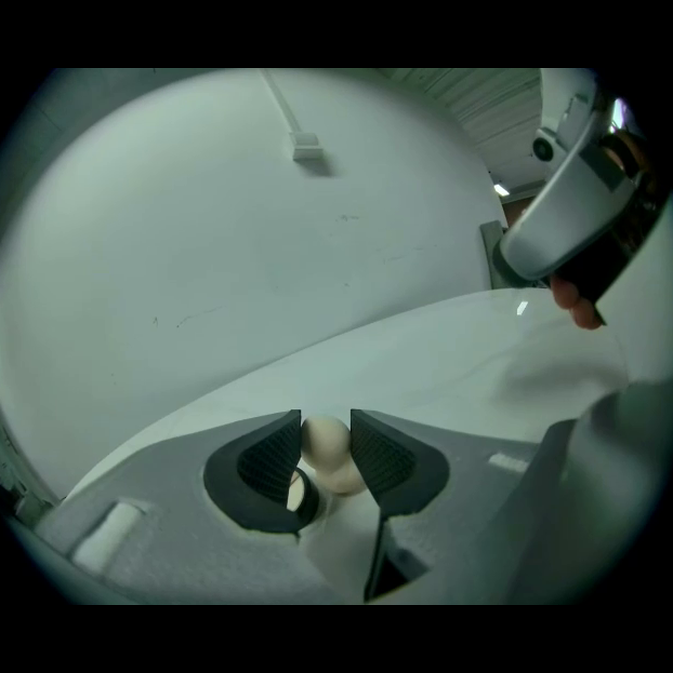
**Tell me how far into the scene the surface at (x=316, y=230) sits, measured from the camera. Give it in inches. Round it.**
15 in.

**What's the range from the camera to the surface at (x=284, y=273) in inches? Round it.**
15 in.

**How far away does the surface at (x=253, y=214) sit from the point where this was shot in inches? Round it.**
13 in.

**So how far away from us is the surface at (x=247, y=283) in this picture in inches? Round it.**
14 in.

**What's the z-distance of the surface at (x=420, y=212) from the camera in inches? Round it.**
20 in.

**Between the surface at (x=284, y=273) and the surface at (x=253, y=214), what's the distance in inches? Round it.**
7 in.

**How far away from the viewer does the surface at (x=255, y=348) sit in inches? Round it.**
15 in.

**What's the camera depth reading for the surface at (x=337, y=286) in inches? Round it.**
17 in.

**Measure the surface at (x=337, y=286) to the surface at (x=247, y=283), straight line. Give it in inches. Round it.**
9 in.

